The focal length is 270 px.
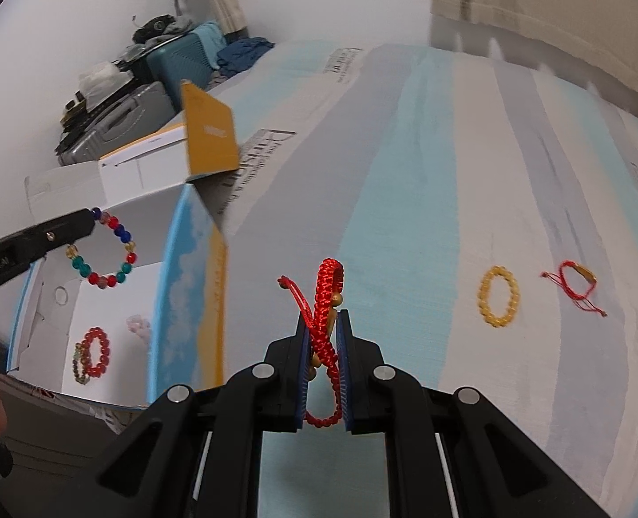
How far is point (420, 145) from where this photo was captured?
44.8 centimetres

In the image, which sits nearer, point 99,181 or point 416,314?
point 416,314

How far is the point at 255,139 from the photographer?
1.766 ft

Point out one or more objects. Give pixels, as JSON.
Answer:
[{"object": "red braided bracelet", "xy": [326, 314]}, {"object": "multicoloured bead bracelet", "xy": [106, 251]}]

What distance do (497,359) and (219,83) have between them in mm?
1195

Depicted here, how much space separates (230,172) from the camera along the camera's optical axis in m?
0.474

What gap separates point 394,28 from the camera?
29.61 inches

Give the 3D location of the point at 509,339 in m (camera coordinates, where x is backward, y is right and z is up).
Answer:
(-0.232, 0.202, -0.088)

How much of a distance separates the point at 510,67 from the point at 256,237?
102.8cm

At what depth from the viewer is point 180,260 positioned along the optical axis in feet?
0.747

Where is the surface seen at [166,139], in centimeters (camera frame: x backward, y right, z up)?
(-44.5, -30.6, 23.5)

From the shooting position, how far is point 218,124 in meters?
0.361

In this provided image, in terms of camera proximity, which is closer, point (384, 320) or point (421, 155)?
point (384, 320)

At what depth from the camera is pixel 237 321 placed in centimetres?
29.8

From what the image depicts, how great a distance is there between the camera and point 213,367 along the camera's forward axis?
0.246m

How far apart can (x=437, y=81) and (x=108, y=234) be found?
85.3cm

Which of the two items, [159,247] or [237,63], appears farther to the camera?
[237,63]

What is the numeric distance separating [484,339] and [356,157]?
34.8 centimetres
